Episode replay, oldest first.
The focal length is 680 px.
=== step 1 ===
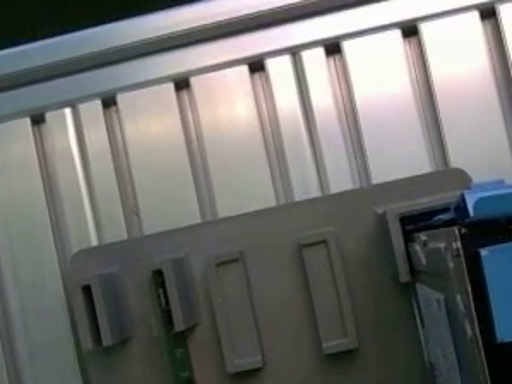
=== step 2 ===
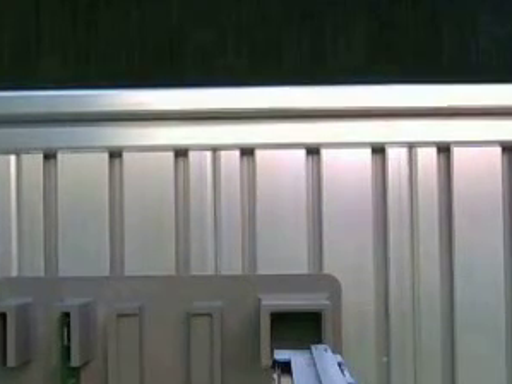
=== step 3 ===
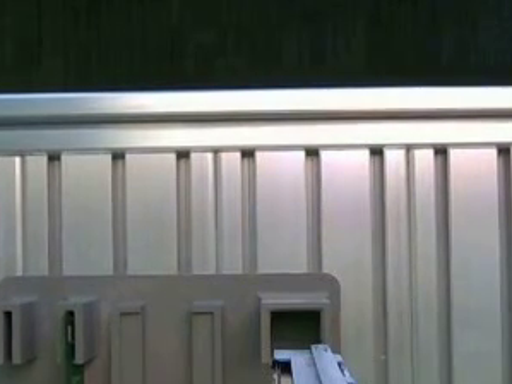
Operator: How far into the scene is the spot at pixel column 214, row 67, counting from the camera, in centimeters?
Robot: 125.2 cm.
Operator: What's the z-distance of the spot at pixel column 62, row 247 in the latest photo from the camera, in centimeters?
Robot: 41.7 cm.
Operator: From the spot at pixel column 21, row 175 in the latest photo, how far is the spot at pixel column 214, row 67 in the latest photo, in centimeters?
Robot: 86.1 cm.
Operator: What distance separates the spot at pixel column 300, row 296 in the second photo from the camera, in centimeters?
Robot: 39.2 cm.
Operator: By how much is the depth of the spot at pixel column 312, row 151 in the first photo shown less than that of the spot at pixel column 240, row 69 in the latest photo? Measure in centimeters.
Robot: 90.7 cm.
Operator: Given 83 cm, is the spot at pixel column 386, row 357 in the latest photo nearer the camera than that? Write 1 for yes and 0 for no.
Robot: 1
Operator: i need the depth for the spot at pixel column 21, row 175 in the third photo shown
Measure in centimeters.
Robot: 42.1 cm.
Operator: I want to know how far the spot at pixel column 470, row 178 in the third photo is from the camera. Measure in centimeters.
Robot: 41.4 cm.
